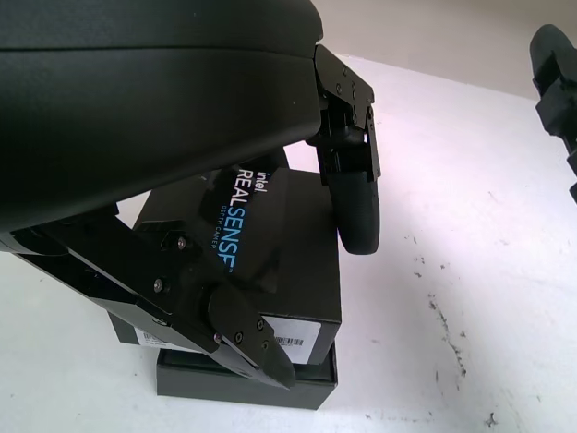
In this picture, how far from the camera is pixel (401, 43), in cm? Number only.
49.6
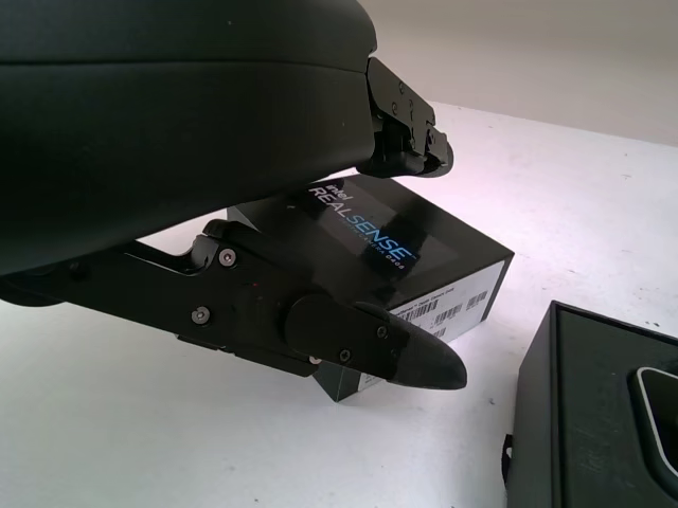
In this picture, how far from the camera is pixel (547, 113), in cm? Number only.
42.9
